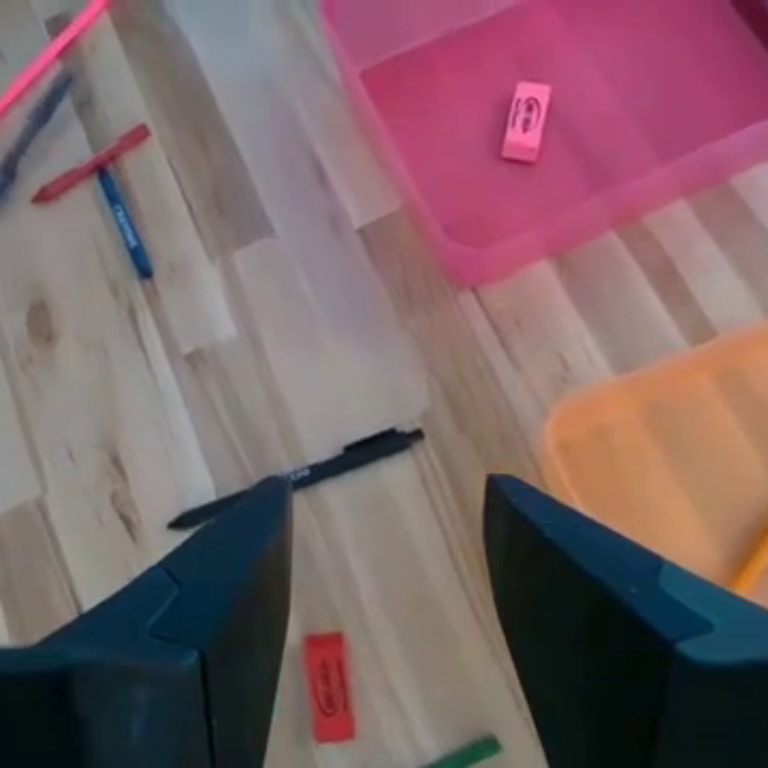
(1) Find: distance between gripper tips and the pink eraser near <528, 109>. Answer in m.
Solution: around 0.373 m
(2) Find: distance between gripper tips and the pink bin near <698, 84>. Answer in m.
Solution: around 0.421 m
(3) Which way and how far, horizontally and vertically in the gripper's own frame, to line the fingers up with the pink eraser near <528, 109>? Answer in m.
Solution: 0.107 m to the right and 0.066 m up
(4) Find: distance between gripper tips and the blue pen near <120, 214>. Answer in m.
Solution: around 0.371 m
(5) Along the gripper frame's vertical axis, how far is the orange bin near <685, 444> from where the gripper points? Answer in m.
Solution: 0.100 m down
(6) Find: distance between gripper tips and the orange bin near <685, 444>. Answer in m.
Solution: around 0.306 m
